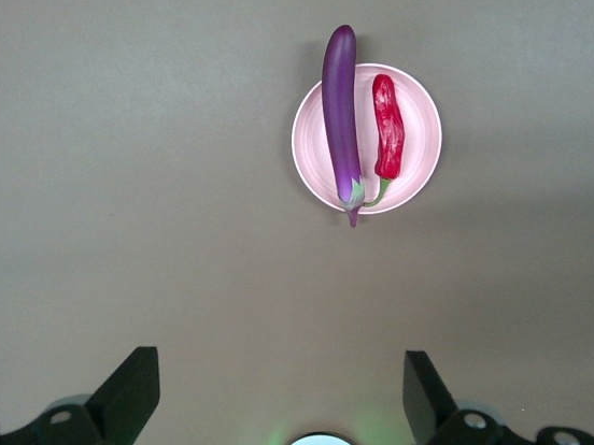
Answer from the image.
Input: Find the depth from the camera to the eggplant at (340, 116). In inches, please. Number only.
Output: 20.1
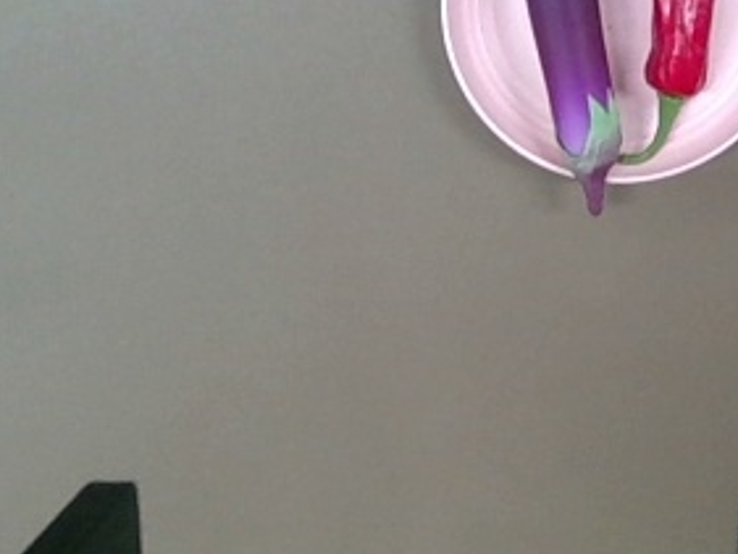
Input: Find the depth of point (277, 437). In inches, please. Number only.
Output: 27.0
